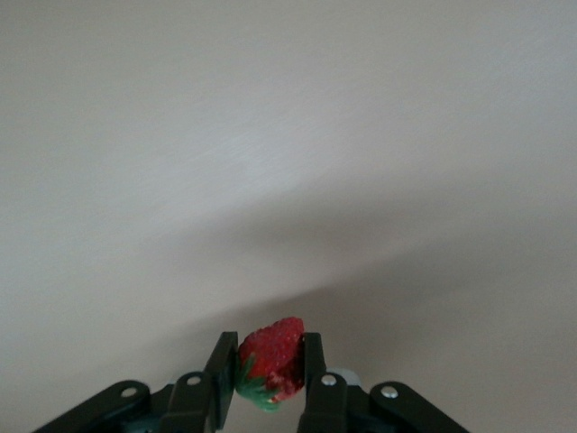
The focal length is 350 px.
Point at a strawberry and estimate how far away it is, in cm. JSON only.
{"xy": [270, 363], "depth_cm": 13.9}
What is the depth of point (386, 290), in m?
0.220
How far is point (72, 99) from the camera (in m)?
0.209
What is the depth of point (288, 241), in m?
0.217
